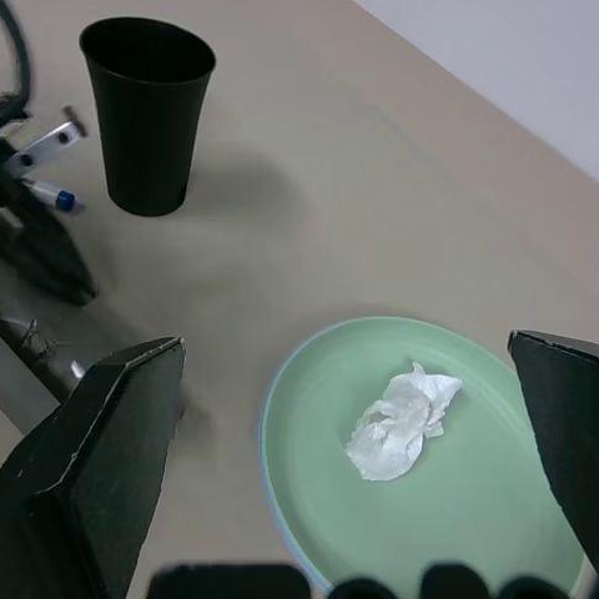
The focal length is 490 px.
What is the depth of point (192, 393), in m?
0.29
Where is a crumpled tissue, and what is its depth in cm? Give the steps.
Position in the image: (403, 422)
Opposite edges: (377, 400), (423, 439)
Apparent span = sqrt((423 - 377)**2 + (439 - 400)**2) = 60 px
True span ~ 3.5 cm
Distance from the camera = focal length * true span / apparent span = 490 * 3.5 / 60 = 28.6 cm
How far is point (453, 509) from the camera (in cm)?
27.6
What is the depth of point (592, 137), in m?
0.58
